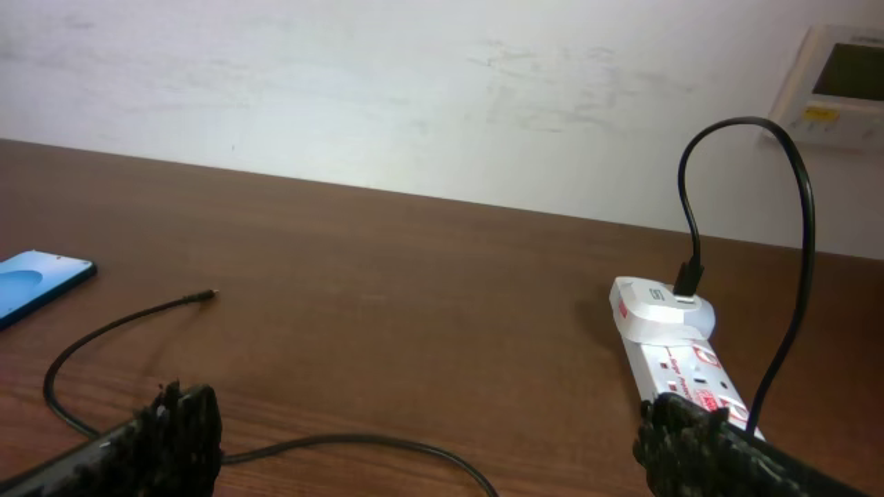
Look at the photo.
hand lateral shift for the phone located at 37,275	left by 345mm
left or right from the jaws to the white plug located at 665,322	right
remaining stroke from the jaw tips to the phone located at 37,275	262mm
